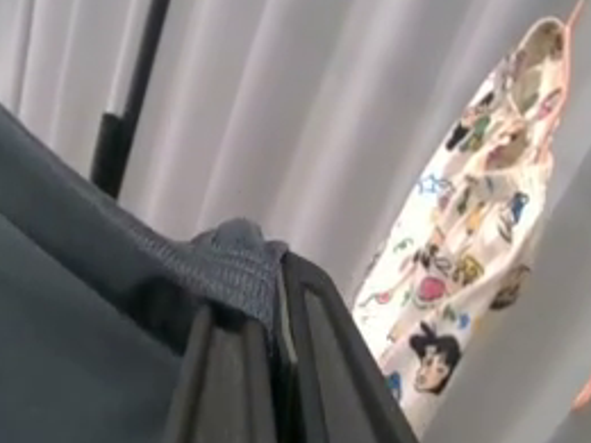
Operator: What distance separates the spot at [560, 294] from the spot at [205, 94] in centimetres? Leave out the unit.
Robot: 83
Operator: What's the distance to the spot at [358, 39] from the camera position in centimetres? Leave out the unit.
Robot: 139
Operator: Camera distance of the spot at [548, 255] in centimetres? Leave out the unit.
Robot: 124
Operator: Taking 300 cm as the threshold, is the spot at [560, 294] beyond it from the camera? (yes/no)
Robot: no
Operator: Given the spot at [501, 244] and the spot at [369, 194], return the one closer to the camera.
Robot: spot at [501, 244]
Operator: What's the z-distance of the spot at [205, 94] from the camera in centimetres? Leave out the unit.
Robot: 163
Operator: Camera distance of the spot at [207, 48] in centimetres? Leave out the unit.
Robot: 160
